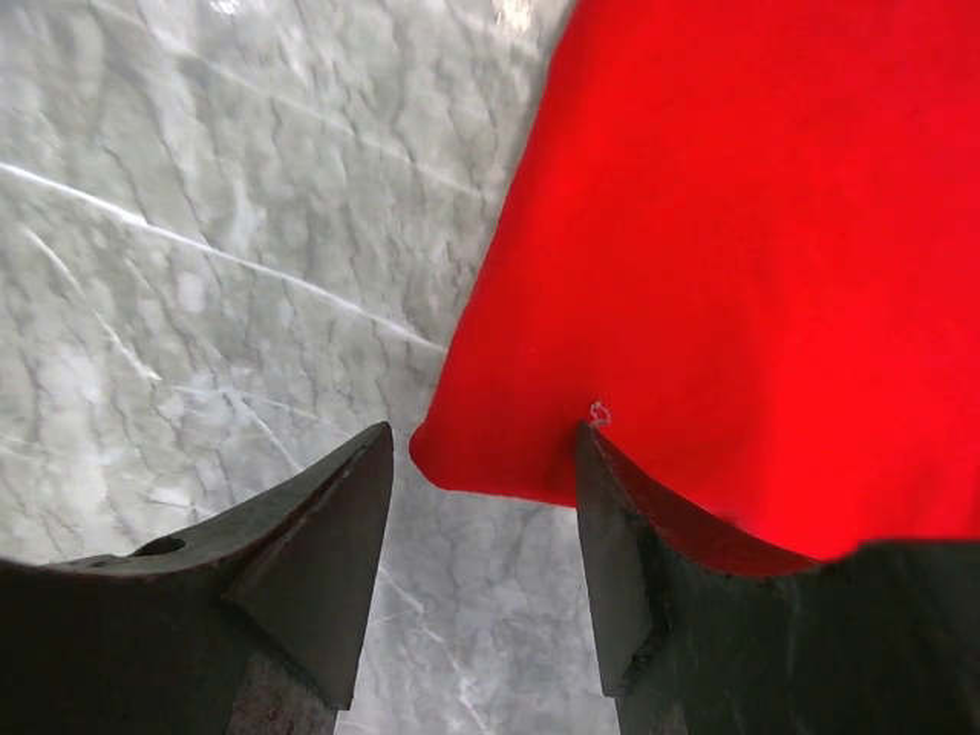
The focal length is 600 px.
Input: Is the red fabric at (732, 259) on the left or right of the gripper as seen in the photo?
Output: right
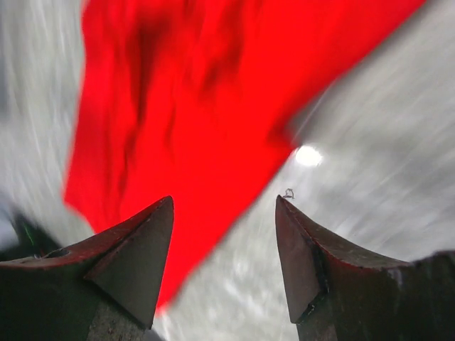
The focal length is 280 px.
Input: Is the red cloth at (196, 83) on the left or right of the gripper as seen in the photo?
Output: left
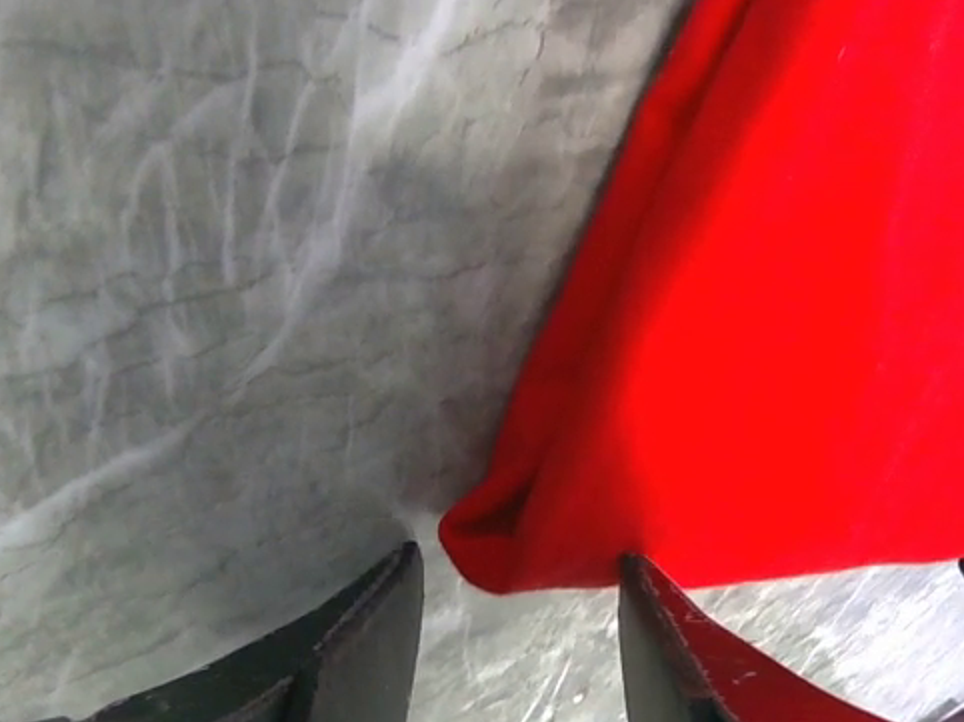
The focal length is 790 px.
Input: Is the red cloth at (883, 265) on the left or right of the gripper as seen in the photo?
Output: right
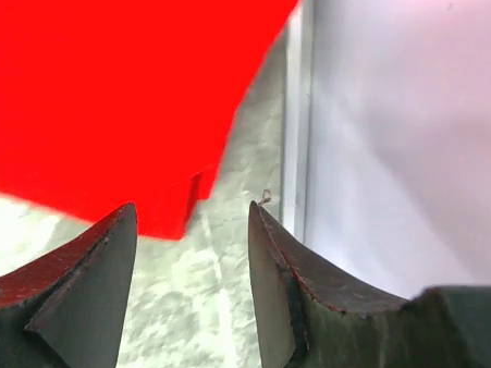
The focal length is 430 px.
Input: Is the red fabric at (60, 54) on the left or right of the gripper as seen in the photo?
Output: left
